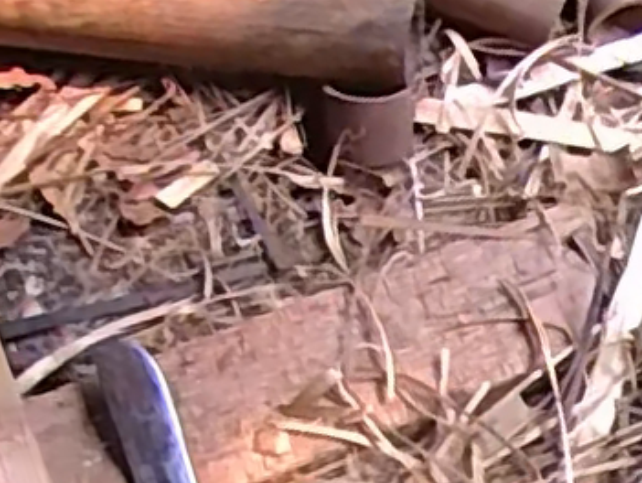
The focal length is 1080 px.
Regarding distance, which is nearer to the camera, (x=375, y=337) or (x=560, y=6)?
(x=375, y=337)

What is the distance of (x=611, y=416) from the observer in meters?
0.729

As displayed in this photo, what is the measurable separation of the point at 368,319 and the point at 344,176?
16.6 cm

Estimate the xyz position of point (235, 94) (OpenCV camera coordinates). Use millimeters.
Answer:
(-75, -128, 959)

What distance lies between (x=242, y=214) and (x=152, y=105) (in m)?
0.138

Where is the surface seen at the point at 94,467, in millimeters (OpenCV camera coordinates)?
(-155, 155, 747)

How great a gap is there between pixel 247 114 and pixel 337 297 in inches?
8.24

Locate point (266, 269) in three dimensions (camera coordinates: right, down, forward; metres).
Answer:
(-0.044, 0.023, 0.866)

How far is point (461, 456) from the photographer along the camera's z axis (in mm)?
738

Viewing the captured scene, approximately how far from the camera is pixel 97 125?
3.215ft

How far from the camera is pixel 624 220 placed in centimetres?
81.4

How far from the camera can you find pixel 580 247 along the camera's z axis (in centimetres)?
79.4

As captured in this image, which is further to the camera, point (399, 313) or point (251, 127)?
point (251, 127)

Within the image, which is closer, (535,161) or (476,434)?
(476,434)

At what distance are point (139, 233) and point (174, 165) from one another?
6.5 cm

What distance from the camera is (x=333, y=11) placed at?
88.2cm

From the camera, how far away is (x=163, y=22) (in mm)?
947

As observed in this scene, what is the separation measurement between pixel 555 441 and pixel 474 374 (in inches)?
2.87

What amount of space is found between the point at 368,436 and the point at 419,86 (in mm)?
331

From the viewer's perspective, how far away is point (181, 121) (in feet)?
3.130

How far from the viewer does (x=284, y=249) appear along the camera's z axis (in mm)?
879
